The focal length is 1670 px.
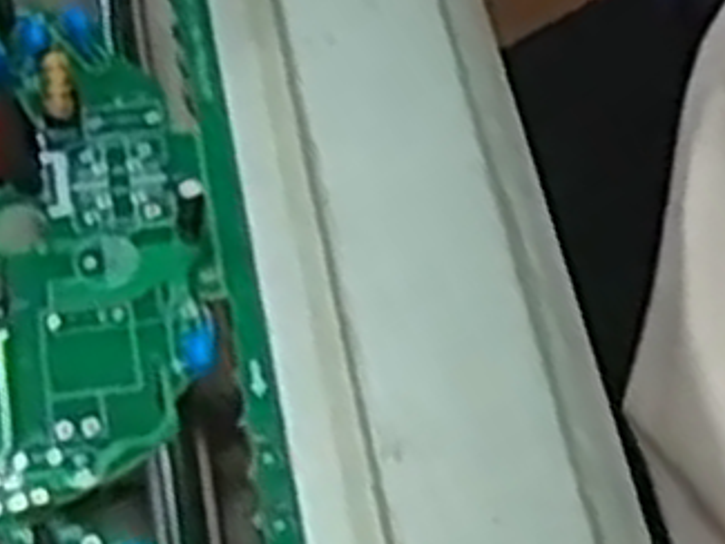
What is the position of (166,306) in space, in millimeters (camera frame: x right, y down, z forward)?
(-31, 5, 266)

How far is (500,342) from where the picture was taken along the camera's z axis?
252 millimetres

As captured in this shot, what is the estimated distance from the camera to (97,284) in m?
0.27

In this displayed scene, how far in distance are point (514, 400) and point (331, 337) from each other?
0.03 meters

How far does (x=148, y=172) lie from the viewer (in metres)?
0.28

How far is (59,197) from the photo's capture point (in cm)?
27.5

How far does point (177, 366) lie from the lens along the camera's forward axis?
0.853 feet

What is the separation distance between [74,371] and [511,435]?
6.8cm

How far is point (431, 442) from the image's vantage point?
24.2 cm

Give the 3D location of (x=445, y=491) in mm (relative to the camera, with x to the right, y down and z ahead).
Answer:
(12, 31, 239)

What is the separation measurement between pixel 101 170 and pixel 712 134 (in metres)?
0.14

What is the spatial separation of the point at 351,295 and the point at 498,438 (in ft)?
0.10

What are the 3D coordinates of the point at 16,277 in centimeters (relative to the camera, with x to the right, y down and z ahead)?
(-5.5, 0.1, 26.5)

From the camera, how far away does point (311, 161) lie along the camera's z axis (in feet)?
0.90

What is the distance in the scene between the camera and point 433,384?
24.7cm

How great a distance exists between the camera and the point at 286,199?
27.1cm
